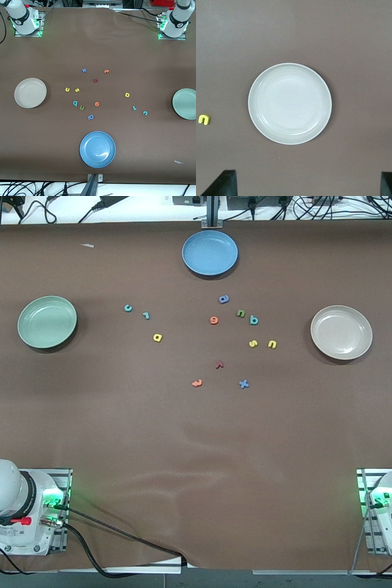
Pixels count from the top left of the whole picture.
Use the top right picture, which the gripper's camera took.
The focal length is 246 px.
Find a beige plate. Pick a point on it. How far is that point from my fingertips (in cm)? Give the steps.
Where the fingertips would meet: at (311, 177), depth ≈ 16.4 cm
Beige plate: at (289, 103), depth ≈ 60.0 cm
Ahead = object depth − fingertip depth = 60.0 − 16.4 = 43.6 cm
Right of the fingertips ≈ -8.1 cm
Down from the fingertips ≈ -2.3 cm
Distance = √(ahead² + right² + down²) = √(43.6² + (-8.1)² + (-2.3)²) = 44.4 cm
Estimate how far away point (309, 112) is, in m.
0.603
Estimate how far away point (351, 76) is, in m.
0.594
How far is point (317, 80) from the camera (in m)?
0.581
